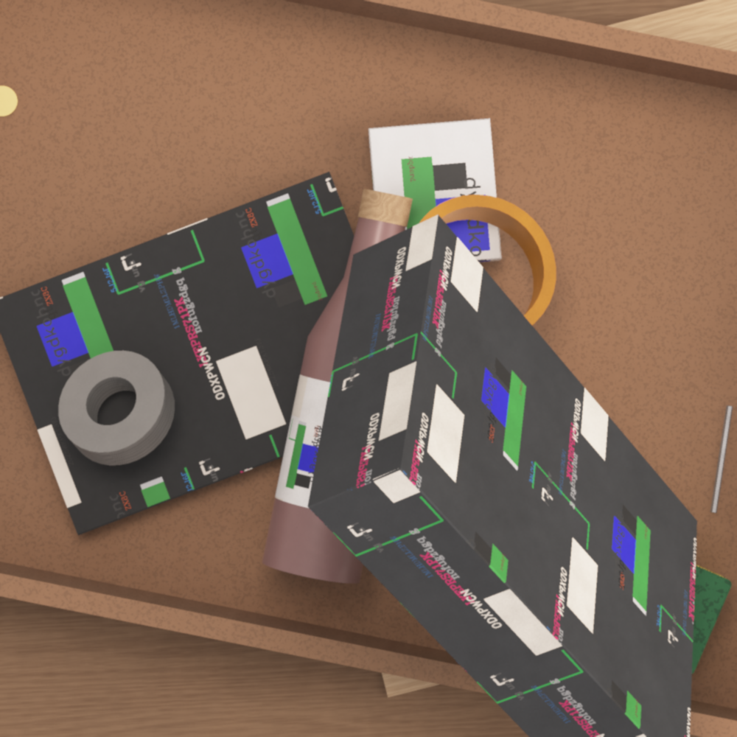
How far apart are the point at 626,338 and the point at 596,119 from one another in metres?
0.14

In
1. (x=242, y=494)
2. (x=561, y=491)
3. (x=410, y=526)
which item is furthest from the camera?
(x=242, y=494)

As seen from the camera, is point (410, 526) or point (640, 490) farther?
point (640, 490)

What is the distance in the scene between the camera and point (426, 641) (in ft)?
5.42

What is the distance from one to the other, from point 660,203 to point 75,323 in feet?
1.20

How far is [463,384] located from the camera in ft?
4.58

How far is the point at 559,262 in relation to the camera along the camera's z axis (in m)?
1.65

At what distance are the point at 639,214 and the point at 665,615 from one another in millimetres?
278

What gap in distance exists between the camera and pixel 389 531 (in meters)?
1.34

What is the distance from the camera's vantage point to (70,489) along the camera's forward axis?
1635 mm

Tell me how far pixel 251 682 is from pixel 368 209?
1.002ft

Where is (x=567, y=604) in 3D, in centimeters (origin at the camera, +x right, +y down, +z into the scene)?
(10.4, 12.4, 140.2)

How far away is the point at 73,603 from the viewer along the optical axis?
5.184 feet

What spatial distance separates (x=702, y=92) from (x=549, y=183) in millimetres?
110

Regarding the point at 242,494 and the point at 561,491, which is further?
the point at 242,494

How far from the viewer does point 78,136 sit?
1653mm

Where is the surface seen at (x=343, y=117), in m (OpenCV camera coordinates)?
(-0.015, -0.155, 1.653)

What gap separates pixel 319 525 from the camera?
157.7cm

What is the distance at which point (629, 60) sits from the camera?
5.280ft

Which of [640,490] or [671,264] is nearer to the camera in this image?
[640,490]

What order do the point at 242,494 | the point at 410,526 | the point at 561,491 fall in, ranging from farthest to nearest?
the point at 242,494 → the point at 561,491 → the point at 410,526

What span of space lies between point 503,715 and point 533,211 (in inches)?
12.27

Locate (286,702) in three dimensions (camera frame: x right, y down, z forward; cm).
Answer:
(-5.1, 20.7, 165.8)
